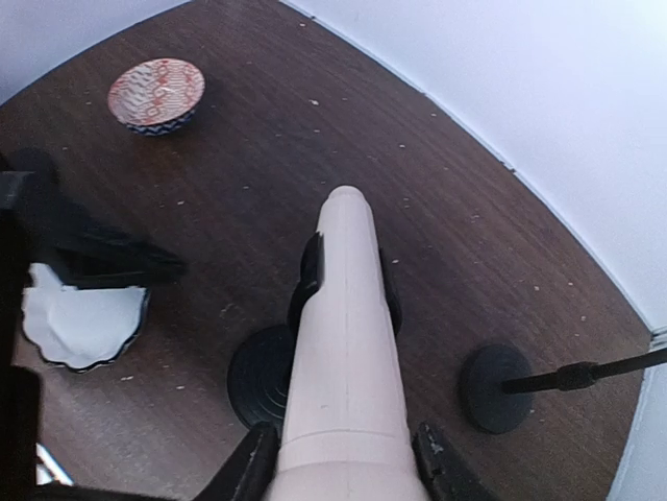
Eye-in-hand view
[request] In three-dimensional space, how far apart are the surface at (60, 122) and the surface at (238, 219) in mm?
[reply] Roughly 303 millimetres.
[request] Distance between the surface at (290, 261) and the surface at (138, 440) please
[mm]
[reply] Roughly 241 millimetres.
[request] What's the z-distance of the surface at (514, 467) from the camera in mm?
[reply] Roughly 336 millimetres.
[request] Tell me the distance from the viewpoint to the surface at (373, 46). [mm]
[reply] Roughly 570 millimetres.
